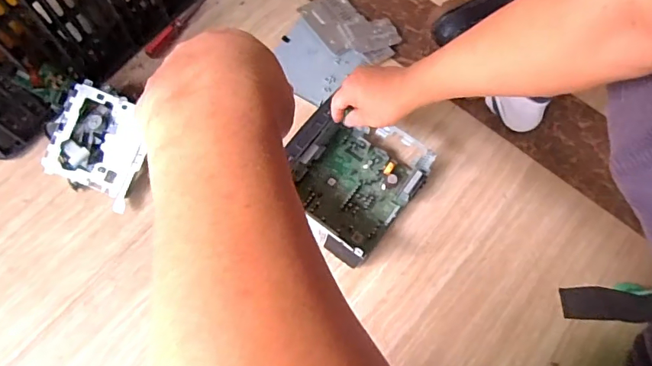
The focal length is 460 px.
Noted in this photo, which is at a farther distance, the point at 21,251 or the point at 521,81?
the point at 21,251

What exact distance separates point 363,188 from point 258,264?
1.845 feet

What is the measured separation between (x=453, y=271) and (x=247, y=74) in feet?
1.827

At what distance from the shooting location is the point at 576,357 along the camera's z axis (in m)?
0.644

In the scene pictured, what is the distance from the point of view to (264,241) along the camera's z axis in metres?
0.152

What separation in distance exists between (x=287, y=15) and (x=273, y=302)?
778 millimetres

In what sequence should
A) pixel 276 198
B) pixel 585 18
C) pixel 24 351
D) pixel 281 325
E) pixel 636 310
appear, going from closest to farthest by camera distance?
pixel 281 325, pixel 276 198, pixel 585 18, pixel 636 310, pixel 24 351

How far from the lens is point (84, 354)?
0.634m

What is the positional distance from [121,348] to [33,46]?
1.446 feet

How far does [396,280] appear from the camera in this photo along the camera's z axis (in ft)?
2.213

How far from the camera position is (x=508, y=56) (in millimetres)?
388

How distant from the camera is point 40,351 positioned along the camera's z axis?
0.639 m

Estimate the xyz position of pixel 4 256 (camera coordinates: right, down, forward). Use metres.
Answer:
(-0.486, 0.111, 0.692)

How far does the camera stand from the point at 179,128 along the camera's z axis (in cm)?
18.2

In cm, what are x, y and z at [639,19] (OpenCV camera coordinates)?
(20.9, -10.9, 30.5)

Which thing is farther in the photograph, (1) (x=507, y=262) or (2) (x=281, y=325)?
(1) (x=507, y=262)

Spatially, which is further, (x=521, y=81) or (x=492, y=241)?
(x=492, y=241)

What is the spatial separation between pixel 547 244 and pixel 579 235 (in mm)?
52

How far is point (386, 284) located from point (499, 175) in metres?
0.259

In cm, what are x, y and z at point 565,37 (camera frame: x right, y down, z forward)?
(17.9, -10.9, 34.3)

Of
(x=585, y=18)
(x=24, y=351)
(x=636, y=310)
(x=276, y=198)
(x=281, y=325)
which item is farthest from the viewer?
(x=24, y=351)

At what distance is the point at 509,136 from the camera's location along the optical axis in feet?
2.504

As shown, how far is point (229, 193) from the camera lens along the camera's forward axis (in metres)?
0.159
